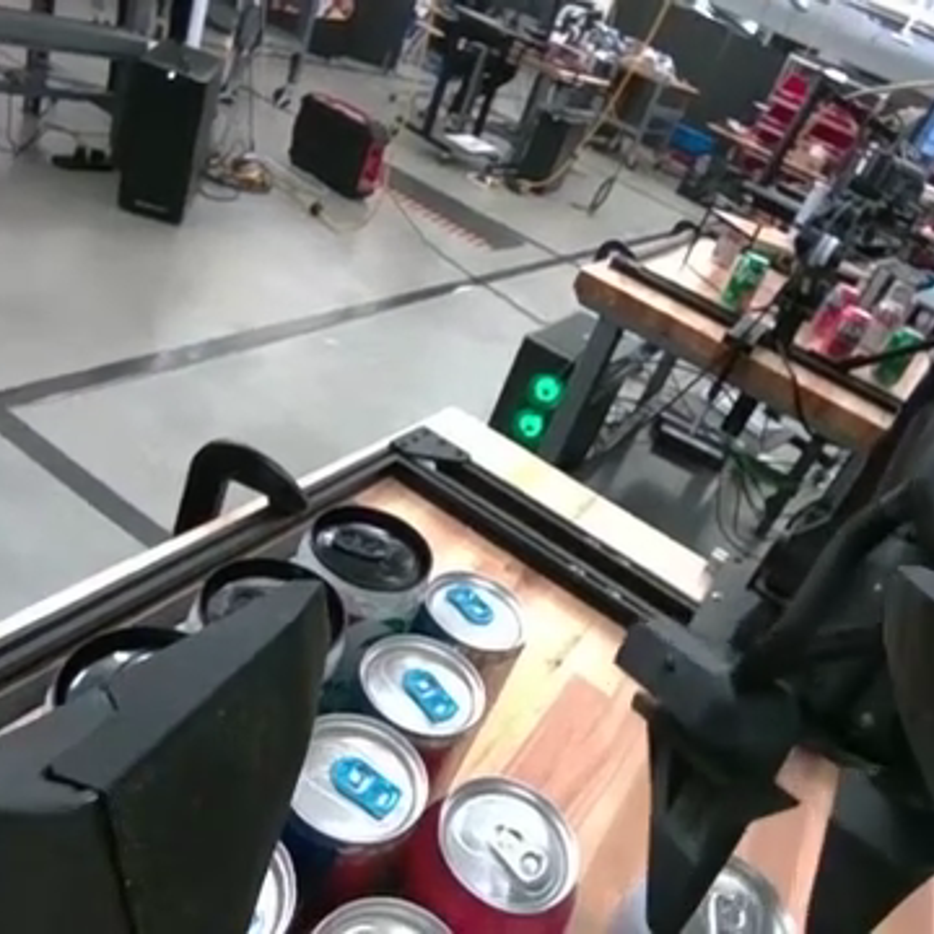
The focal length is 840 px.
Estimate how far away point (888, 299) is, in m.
1.98
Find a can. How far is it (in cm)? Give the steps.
Location: (494, 844)
Edges: (408, 854), (577, 854)
Apparent span = 577 - 408 = 169 px
Physical span ≈ 6.4 cm
Depth = focal length × physical span / apparent span = 840 × 6.4 / 169 = 31.8 cm
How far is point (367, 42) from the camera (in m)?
5.55
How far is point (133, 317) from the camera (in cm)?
270.9
